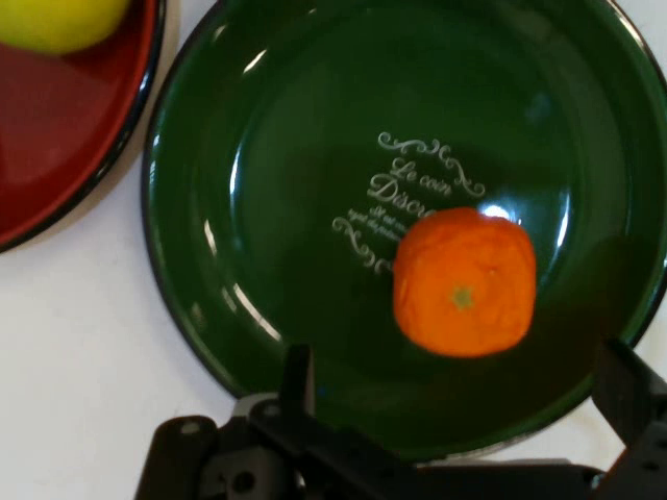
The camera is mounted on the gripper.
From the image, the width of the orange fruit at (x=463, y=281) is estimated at six centimetres.
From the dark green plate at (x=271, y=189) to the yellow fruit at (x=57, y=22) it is eleven centimetres.
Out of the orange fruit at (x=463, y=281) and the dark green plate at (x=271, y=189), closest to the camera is the orange fruit.
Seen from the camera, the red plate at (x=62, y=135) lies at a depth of thirty-two centimetres.
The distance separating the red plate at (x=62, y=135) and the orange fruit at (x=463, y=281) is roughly twenty-one centimetres.
